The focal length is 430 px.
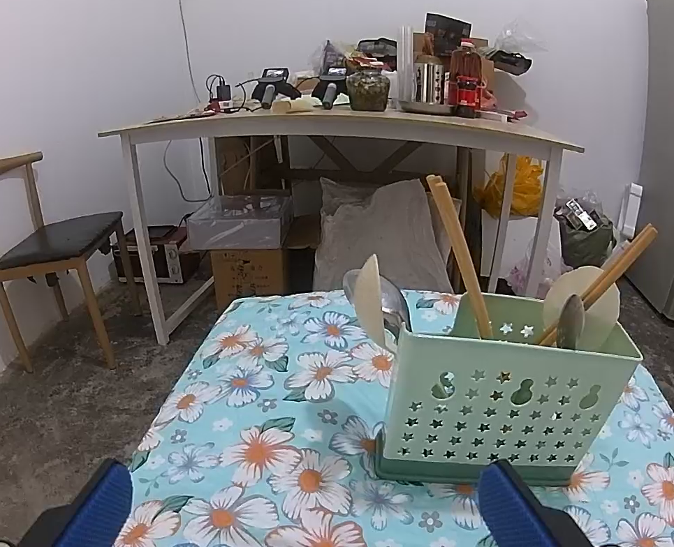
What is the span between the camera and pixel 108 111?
164.5 cm

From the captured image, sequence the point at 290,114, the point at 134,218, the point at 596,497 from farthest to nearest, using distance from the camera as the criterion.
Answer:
the point at 134,218 > the point at 290,114 > the point at 596,497

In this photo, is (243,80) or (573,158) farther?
(243,80)

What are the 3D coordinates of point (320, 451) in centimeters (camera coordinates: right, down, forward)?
(-1.2, 14.2, 32.2)

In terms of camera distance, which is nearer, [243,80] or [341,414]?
[341,414]

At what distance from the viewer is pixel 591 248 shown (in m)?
1.789

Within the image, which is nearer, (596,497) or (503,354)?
(503,354)

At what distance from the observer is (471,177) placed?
1865 mm

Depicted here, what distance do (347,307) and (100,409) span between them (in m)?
0.920

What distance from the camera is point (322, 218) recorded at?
140.4cm

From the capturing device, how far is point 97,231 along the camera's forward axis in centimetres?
117.9

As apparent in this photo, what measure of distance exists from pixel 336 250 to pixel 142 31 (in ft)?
5.109

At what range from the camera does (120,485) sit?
0.088 meters

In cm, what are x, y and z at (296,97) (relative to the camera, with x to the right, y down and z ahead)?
(-13.0, -63.0, 143.1)

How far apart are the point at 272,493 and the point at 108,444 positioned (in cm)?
87.9

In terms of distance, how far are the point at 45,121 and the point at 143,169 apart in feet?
2.115

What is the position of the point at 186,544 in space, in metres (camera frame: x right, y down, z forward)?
(-0.102, 0.182, 0.237)

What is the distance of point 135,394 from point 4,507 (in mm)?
517

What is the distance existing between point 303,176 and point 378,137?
1186 mm

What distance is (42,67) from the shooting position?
1210mm

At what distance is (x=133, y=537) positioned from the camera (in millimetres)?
240

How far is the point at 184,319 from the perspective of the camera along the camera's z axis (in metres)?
1.473

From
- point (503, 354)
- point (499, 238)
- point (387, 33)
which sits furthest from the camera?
point (387, 33)
